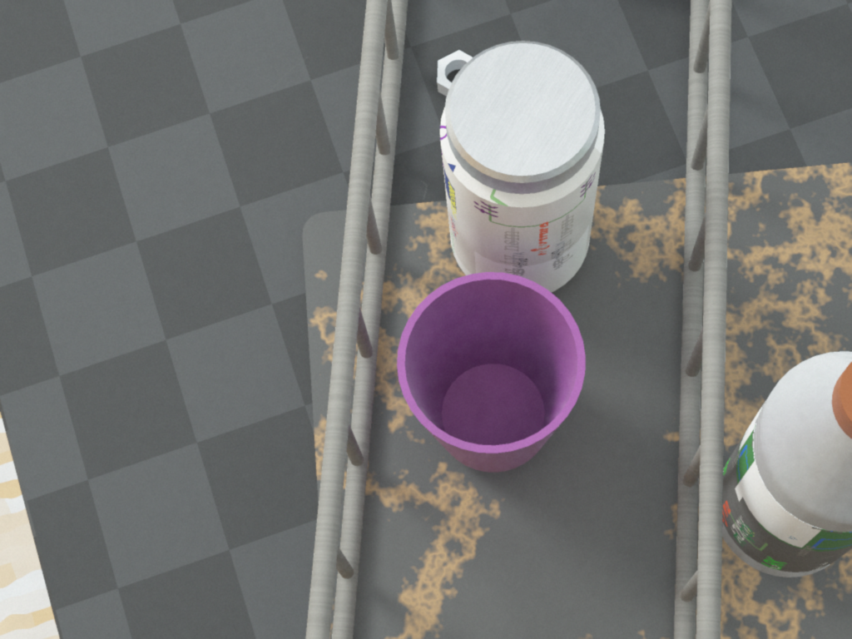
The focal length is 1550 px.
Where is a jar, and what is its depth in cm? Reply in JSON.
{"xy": [522, 162], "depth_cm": 56.9}
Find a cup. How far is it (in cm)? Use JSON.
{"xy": [491, 368], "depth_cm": 68.4}
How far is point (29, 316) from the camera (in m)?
0.71
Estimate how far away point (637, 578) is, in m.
0.66
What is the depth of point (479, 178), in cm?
57.8
